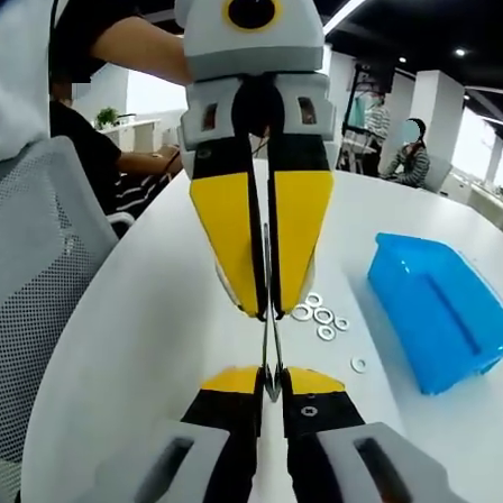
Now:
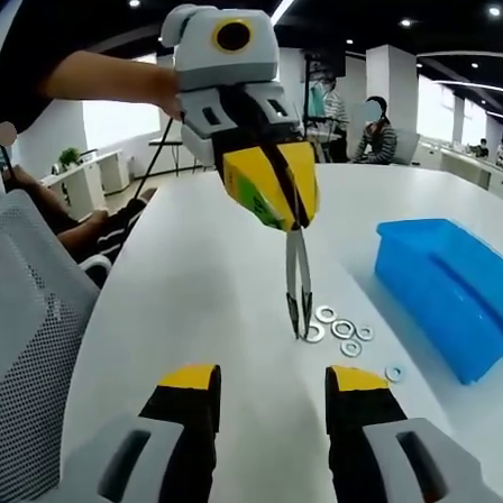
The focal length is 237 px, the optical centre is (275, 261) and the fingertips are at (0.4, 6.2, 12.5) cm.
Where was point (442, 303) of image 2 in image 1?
[422, 318]
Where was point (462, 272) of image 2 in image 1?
[450, 296]
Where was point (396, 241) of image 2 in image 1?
[392, 253]
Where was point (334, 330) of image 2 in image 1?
[315, 315]
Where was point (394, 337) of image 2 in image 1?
[368, 334]
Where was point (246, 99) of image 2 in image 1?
[270, 95]
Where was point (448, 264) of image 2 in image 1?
[440, 287]
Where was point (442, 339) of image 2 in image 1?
[413, 347]
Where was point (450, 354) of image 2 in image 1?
[418, 363]
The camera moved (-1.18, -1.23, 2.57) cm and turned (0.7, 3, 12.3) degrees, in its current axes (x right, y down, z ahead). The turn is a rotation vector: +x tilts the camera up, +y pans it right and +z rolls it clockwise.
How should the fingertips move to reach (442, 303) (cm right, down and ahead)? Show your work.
Match in image 1: (422, 318)
Lens distortion: too large to triangulate
Depth by eye ~ 14.4 cm
Right of the camera ~ 12.6 cm
Down from the camera ~ 3.2 cm
From the fingertips = (right, down, depth) - fingertips = (12.6, 3.2, 14.4) - (0.4, 6.2, 12.5) = (12.2, -3.0, 1.9) cm
Is that point where the fingertips would close? no
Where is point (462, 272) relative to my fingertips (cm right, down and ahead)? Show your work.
Match in image 1: (450, 296)
Lens distortion: too large to triangulate
Depth by eye ~ 21.3 cm
Right of the camera ~ 21.7 cm
Down from the camera ~ 1.3 cm
From the fingertips = (right, down, depth) - fingertips = (21.7, 1.3, 21.3) - (0.4, 6.2, 12.5) = (21.3, -4.9, 8.8) cm
Is that point where the fingertips would close? no
